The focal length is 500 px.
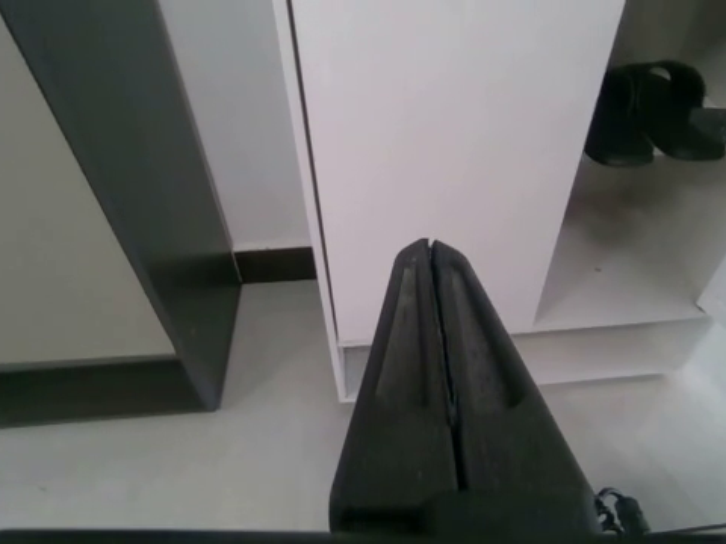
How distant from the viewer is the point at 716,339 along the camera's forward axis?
0.529 meters

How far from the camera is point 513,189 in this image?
388 millimetres

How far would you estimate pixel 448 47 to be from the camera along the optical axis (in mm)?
312

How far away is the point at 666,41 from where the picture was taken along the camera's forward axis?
1.697ft

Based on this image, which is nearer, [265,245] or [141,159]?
[141,159]

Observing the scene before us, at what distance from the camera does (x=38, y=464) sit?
1.827 feet

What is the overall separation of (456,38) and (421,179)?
0.104 m

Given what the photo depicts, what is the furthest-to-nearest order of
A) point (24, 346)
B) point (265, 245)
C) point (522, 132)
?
point (265, 245), point (24, 346), point (522, 132)

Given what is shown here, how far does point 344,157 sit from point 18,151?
0.222 metres

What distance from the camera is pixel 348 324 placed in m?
0.486

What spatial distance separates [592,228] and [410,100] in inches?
15.14

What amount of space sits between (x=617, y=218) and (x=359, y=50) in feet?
1.510

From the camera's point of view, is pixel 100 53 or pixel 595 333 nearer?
pixel 100 53

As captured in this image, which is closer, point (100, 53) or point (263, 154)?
point (100, 53)

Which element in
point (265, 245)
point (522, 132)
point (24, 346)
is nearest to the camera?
point (522, 132)

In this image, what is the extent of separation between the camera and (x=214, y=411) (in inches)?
23.39

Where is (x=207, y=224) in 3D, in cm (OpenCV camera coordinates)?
(-18.6, -5.8, 60.8)

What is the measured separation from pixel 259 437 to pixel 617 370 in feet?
1.416

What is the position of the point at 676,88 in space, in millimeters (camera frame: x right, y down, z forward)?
(302, -177, 454)

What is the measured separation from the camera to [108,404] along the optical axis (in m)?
0.585

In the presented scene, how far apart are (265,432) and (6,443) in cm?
29.5

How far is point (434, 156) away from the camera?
14.34 inches

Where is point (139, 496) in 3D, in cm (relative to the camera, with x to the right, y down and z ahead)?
(-23.3, 23.6, 52.4)
